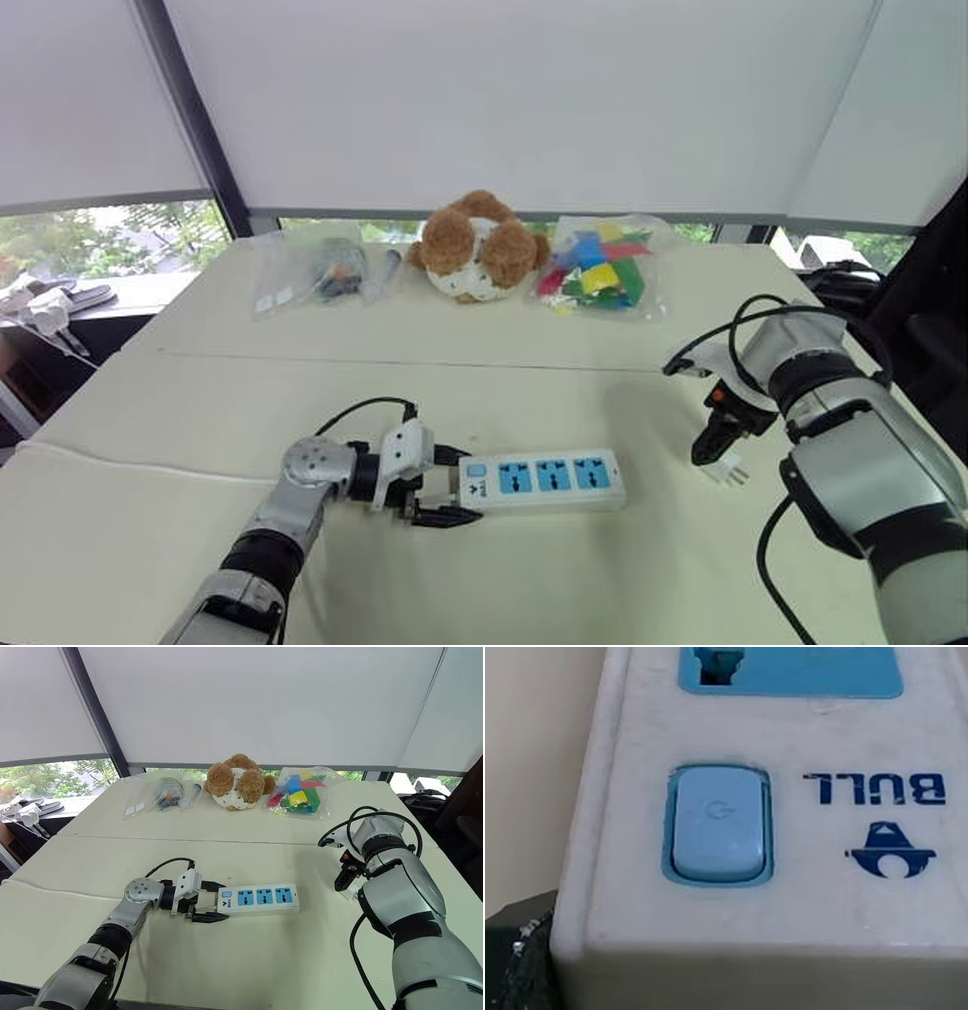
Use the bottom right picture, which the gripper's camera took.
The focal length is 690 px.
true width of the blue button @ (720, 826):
0.01 metres
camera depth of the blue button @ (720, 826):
0.08 metres
